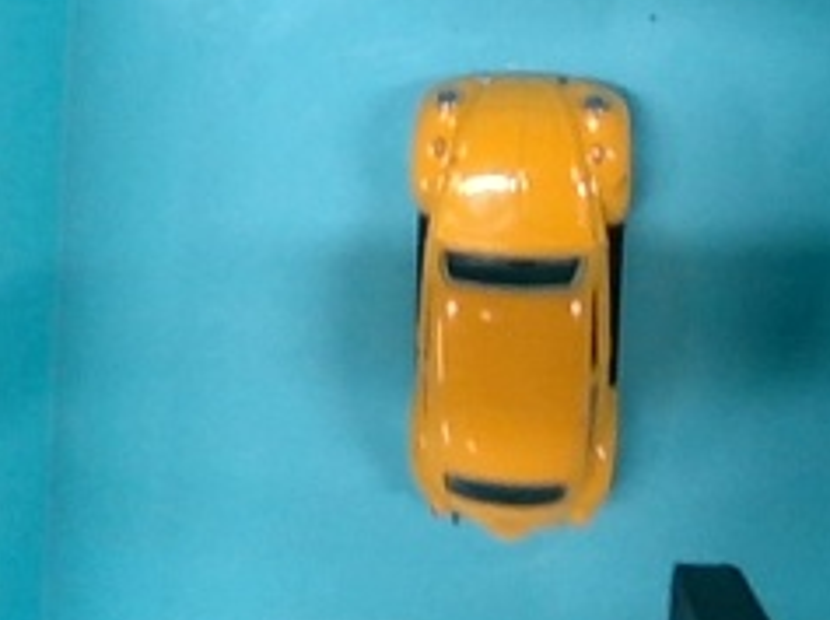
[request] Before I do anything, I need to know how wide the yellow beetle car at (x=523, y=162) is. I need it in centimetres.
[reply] Around 4.3 cm, I'd say.
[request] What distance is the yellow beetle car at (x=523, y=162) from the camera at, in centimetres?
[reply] Somewhere near 28.7 cm.
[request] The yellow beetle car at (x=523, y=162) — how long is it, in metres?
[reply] Roughly 0.103 m.
